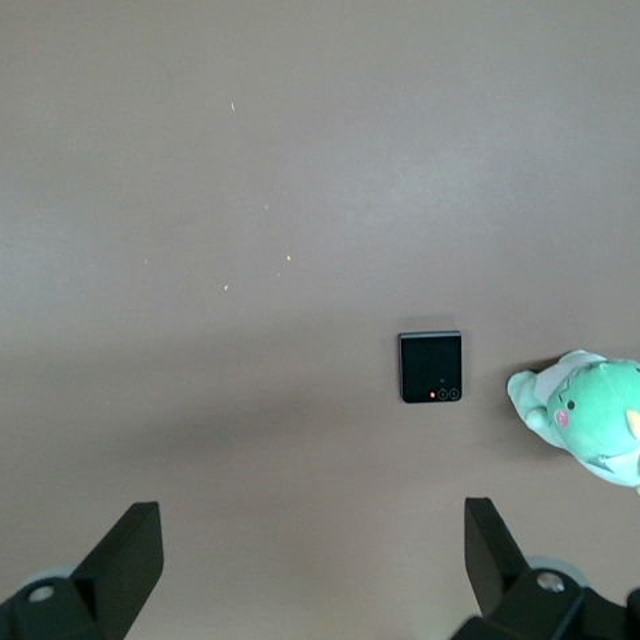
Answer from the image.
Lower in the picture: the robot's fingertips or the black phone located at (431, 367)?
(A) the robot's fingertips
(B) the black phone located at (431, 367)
(A)
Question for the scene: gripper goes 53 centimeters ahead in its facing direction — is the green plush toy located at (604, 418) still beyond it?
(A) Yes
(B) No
(B)
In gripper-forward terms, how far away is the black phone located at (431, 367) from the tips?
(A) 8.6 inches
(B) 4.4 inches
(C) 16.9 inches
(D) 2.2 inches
(C)
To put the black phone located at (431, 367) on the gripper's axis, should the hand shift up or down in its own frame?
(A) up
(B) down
(B)
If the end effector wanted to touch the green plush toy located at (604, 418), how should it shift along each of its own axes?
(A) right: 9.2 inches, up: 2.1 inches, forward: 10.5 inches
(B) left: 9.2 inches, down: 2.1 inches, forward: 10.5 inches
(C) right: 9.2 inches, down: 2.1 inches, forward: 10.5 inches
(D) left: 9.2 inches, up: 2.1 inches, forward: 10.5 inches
(C)
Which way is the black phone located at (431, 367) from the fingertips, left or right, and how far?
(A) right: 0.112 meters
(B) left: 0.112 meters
(A)
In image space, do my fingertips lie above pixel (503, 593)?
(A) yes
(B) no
(A)
